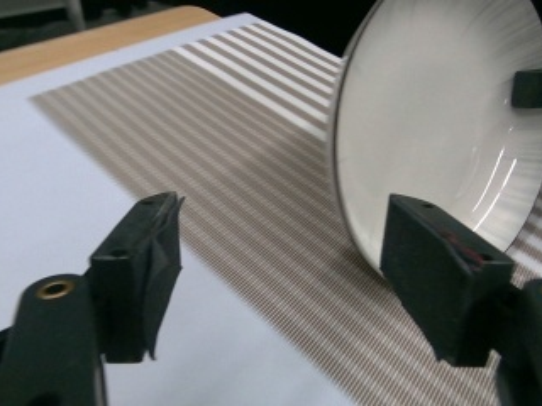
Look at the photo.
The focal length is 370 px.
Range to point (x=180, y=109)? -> approximately 310 millimeters
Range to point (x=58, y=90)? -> approximately 305 millimeters
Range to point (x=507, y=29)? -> approximately 231 millimeters
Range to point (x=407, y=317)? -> approximately 212 millimeters
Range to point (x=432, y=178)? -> approximately 238 millimeters
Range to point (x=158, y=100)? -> approximately 314 millimeters
